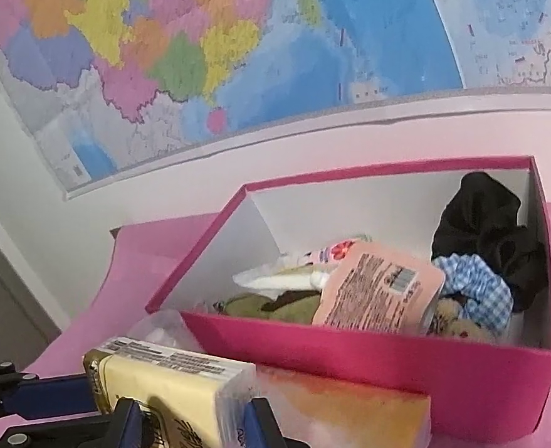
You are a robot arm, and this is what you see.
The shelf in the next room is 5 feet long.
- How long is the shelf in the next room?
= The shelf in the next room is 5 feet long.
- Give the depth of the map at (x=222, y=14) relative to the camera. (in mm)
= 352
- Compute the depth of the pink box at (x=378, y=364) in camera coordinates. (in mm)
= 189
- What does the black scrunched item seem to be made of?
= Soft fabric
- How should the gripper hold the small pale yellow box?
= Gently, without crushing its sides
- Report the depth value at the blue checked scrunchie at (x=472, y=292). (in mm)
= 231
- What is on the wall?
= A colourful map is on the wall.
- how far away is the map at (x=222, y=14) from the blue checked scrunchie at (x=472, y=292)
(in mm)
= 330
